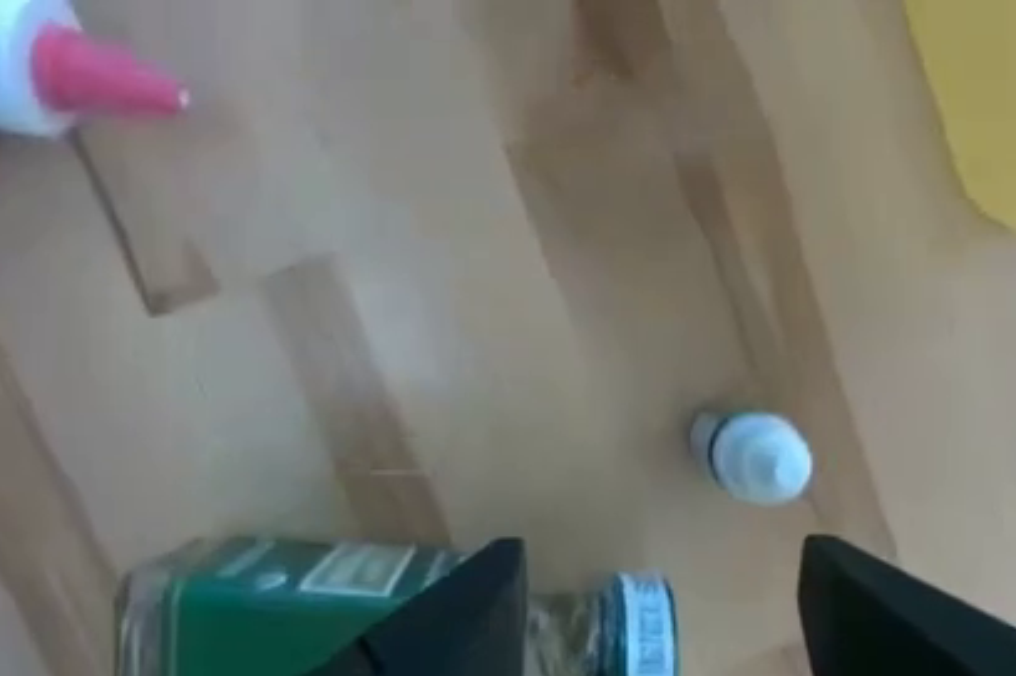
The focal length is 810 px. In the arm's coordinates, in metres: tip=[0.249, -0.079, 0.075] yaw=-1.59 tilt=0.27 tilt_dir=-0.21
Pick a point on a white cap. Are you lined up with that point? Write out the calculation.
White cap: at (761, 456)
Spot straight below the gripper: (628, 490)
Gap right in the picture ≈ 0.022 m
Gap up in the picture ≈ 0.012 m
Picture right, in the arm's axes = (cos(yaw), sin(yaw)) = (cos(-1.59), sin(-1.59)) = (-0.019, -1.000)
Picture up, in the arm's axes = (-sin(yaw), cos(yaw)) = (1.000, -0.019)
Move = gap right * picture right + gap up * picture up = 0.022 * (-0.019, -1.000) + 0.012 * (1.000, -0.019) = (0.012, -0.022) m
New position = tip + move = (0.249, -0.079) + (0.012, -0.022) = (0.261, -0.101) m
Distance to move = sqrt(0.012^2 + (-0.022)^2) = 0.025 m
Lined up (within 0.02 m)? 0.025 >= 0.02, so no
